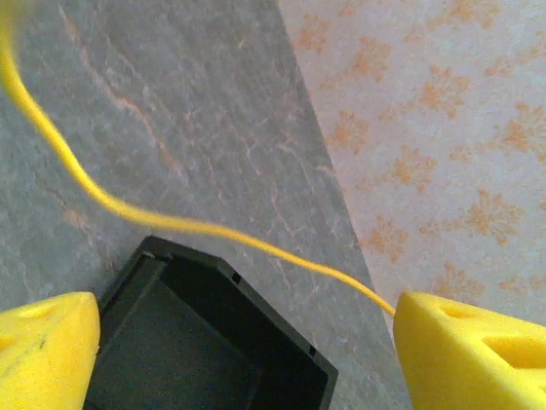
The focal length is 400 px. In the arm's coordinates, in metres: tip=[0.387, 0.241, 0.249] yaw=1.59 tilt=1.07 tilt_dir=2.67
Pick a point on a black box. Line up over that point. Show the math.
Black box: at (193, 340)
Where the gripper would land: (12, 332)
Offset right in the picture ≈ 0.135 m
Offset up in the picture ≈ -0.004 m
Picture right, in the arm's axes = (cos(yaw), sin(yaw)) = (cos(1.59), sin(1.59)) = (-0.019, 1.000)
Picture up, in the arm's axes = (-sin(yaw), cos(yaw)) = (-1.000, -0.019)
Move = offset right × picture right + offset up × picture up = 0.135 × (-0.019, 1.000) + (-0.004) × (-1.000, -0.019) = (0.001, 0.135) m
New position = tip + move = (0.387, 0.241) + (0.001, 0.135) = (0.388, 0.376) m
Distance to move = √(0.001² + 0.135²) = 0.135 m
Lined up to begin with (within 0.02 m)? 0.135 ≥ 0.02, so no
